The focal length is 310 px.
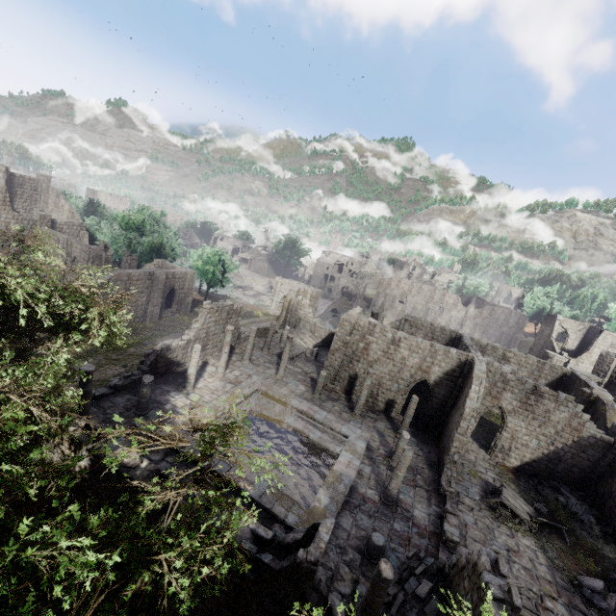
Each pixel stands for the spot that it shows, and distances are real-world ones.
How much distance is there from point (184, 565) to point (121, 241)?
180ft

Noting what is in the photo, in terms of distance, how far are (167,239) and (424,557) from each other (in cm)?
4719

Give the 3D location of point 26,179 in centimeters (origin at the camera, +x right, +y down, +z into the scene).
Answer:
(-4033, -1841, 4412)

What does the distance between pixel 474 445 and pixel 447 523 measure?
11.1 metres

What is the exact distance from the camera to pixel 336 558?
41.4 feet

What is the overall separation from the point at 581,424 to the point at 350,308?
55.5 meters

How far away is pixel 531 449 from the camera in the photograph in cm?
2195

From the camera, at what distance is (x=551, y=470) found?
2161cm

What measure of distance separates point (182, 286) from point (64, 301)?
29.6 m

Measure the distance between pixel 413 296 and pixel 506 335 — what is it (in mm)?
19899

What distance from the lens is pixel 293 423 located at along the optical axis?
21.1 meters

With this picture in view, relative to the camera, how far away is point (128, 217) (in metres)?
51.3

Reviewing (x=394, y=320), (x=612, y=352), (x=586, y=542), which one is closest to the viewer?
(x=586, y=542)

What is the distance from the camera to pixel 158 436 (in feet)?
16.8

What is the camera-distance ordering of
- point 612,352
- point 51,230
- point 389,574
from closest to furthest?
point 389,574 → point 612,352 → point 51,230

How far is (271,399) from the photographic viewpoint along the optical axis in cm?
2277

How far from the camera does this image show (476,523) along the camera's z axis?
16578 mm

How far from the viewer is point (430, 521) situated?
51.7 ft

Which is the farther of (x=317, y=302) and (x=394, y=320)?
(x=394, y=320)

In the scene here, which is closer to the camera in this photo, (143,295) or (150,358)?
(150,358)

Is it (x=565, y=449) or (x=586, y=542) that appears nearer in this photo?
(x=586, y=542)

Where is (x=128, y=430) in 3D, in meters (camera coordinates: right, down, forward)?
(-2.52, 1.72, 4.32)

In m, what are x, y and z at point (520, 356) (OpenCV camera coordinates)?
(20.52, 4.70, 29.78)
